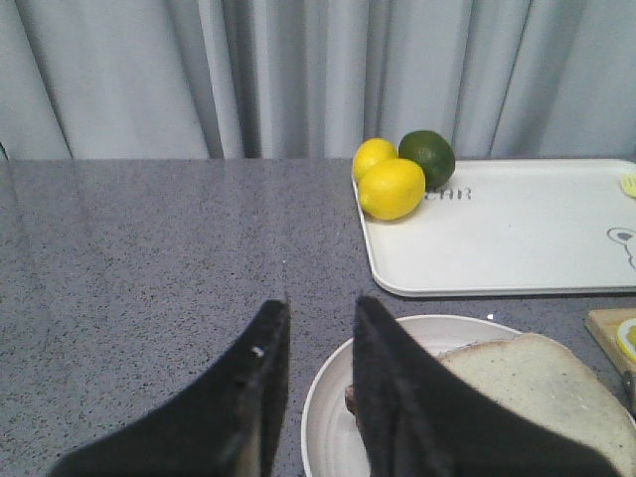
As far as I can tell, the spot at pixel (405, 250) is 49.2 cm from the camera.
The spot at pixel (259, 380) sits 8.1 cm from the camera.
The vector from the spot at pixel (356, 78) to the spot at pixel (277, 23) has a length of 12.3 cm.
